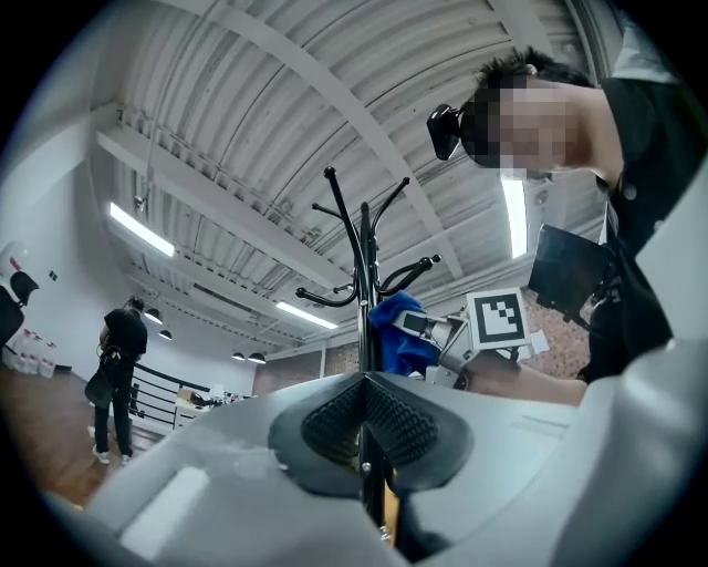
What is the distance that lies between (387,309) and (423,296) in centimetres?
259.3

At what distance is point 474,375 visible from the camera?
17.1 centimetres

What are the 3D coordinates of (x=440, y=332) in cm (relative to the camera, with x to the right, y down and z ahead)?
(10.1, 5.5, 19.9)

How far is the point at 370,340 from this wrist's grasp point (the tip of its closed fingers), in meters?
0.150

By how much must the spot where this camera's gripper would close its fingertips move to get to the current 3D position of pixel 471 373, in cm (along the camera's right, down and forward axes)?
(12.8, 5.0, 6.1)

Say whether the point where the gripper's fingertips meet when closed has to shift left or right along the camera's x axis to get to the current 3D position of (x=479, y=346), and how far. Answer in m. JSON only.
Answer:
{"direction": "right", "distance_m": 0.120}

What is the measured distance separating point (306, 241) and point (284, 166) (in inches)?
40.17

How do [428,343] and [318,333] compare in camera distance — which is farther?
[318,333]

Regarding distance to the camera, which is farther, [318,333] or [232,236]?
[318,333]

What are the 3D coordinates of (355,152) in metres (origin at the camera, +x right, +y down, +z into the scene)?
(-0.057, -1.295, 1.309)

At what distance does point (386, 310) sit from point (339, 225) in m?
1.978

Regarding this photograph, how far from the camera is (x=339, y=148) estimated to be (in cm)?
128.1

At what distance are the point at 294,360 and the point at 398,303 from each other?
18.100 feet

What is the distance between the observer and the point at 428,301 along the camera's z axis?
9.129 feet

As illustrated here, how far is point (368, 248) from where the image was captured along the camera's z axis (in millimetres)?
386

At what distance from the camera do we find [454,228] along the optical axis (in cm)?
155.3

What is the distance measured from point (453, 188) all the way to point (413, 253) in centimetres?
104.0

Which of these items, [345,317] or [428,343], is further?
[345,317]

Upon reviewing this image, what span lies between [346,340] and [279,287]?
201.8 cm

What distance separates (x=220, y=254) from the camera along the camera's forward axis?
228.8cm

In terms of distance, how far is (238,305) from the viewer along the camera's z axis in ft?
10.377

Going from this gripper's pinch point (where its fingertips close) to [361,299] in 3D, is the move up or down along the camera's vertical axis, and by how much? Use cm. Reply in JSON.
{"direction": "up", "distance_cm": 3.5}

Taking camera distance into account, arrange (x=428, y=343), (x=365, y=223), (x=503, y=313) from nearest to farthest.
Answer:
(x=503, y=313) → (x=428, y=343) → (x=365, y=223)

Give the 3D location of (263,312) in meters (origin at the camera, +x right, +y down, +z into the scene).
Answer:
(-2.096, 0.499, 3.259)

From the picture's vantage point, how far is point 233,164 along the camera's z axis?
1272mm

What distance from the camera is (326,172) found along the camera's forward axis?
24.3 centimetres

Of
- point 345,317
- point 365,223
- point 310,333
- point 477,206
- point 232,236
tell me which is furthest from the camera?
point 310,333
